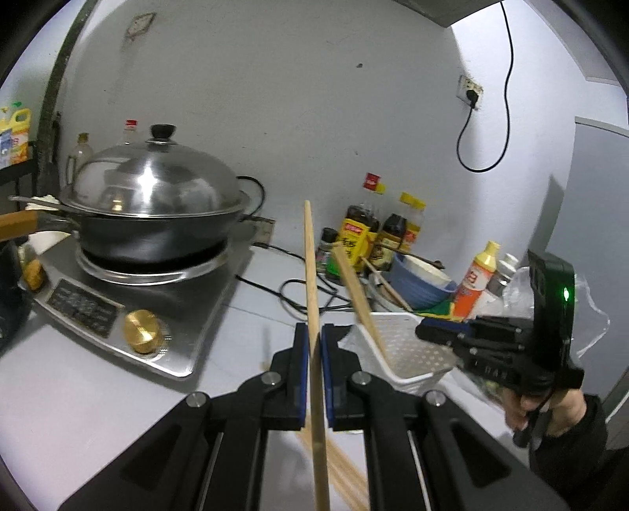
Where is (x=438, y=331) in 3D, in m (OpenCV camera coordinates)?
(0.121, 0.061, 0.202)

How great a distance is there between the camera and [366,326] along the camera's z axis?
0.252 m

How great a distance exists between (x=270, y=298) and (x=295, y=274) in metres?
0.125

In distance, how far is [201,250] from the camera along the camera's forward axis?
303 millimetres

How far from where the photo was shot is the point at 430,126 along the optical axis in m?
0.513

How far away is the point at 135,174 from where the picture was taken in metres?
0.210

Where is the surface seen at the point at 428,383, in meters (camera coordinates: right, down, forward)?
(0.124, 0.122, 0.213)

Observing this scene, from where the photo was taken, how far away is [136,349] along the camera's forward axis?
17.4cm

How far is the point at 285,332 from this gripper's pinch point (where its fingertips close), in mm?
257

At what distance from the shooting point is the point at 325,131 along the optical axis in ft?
1.707

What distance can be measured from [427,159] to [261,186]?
45.1 centimetres

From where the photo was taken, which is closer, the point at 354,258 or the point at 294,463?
the point at 294,463

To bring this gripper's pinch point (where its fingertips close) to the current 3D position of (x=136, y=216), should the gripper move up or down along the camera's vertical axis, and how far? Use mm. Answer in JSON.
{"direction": "up", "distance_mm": 87}

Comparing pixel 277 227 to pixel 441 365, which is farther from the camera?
pixel 277 227

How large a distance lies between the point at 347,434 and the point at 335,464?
47 mm

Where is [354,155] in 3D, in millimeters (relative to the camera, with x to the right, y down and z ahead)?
(108, -283, 551)

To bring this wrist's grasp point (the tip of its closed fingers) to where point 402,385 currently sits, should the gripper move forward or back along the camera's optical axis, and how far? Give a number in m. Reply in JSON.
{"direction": "forward", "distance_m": 0.062}

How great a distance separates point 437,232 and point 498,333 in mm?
537

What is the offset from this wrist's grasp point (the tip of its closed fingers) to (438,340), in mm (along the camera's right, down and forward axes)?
(122, 35, 70)

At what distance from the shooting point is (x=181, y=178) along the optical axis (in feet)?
0.826

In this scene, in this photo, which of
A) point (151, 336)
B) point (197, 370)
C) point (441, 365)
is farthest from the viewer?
point (197, 370)

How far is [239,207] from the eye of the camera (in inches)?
12.53

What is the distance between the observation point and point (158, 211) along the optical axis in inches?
8.80

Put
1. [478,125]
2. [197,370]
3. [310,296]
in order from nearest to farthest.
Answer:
[310,296], [197,370], [478,125]

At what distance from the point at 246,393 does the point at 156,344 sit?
174mm

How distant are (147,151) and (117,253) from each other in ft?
0.444

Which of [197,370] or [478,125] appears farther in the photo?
[478,125]
